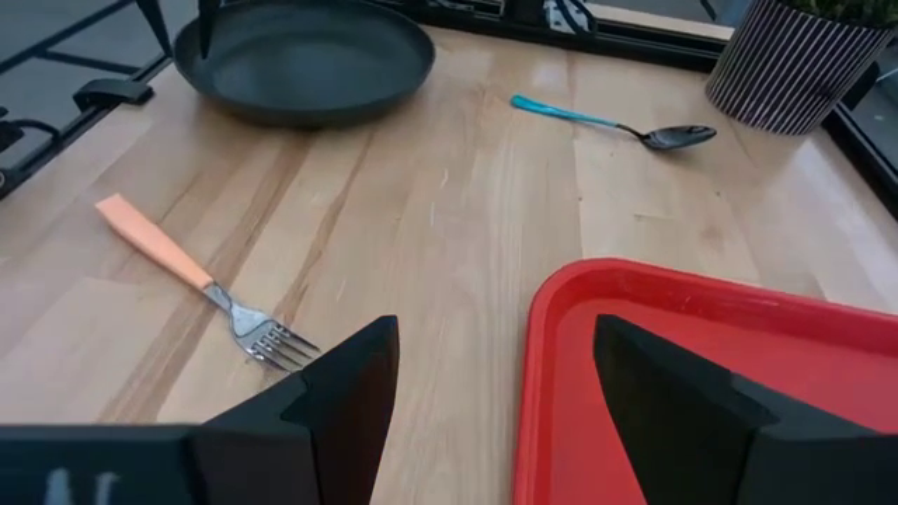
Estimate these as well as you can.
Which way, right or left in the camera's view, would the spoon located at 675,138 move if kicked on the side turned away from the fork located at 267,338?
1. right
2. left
2.
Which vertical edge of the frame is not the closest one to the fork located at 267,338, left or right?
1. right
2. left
1.
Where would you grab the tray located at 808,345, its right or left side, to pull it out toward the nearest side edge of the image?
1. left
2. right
2.
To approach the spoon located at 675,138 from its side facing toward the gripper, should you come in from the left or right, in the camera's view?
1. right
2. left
2.
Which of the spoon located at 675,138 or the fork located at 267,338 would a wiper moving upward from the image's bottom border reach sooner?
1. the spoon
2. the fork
2.
